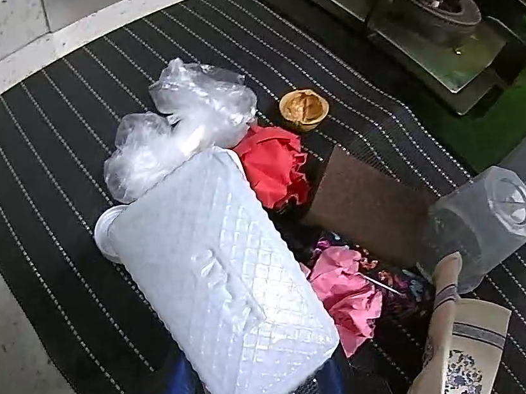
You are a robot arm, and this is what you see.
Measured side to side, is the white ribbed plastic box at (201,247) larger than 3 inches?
No
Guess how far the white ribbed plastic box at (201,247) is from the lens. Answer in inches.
4 inches, roughly.
